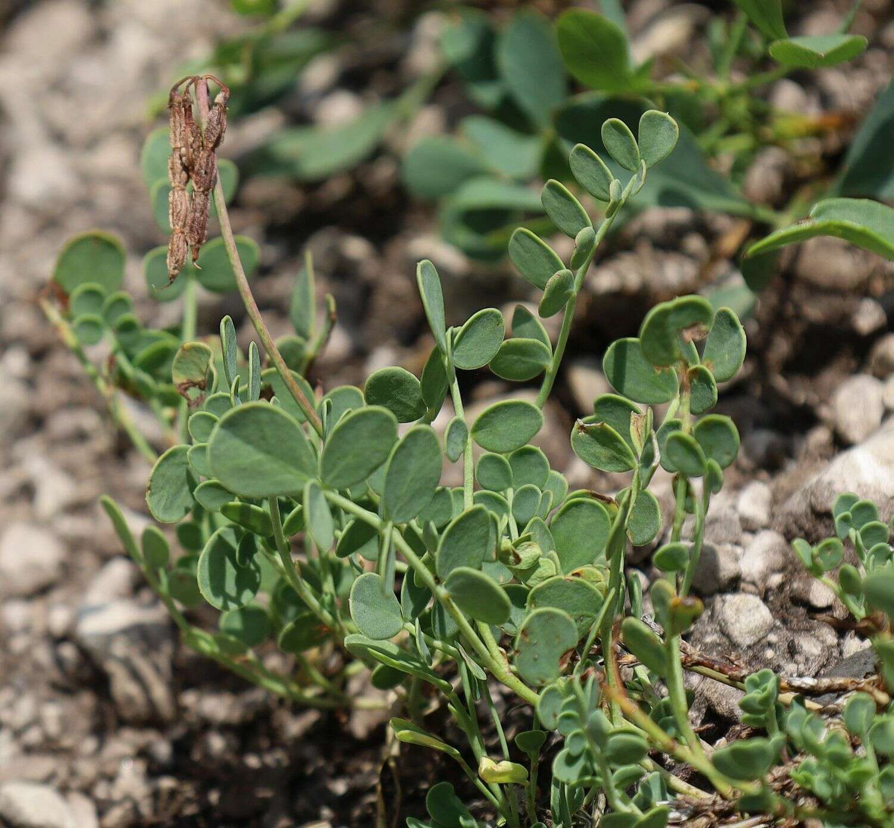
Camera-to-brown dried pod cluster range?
~6.4in.
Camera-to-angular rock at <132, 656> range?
~8.5in.
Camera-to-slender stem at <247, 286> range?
~6.2in.
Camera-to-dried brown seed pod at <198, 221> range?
~6.5in.
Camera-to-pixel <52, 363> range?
~10.7in.
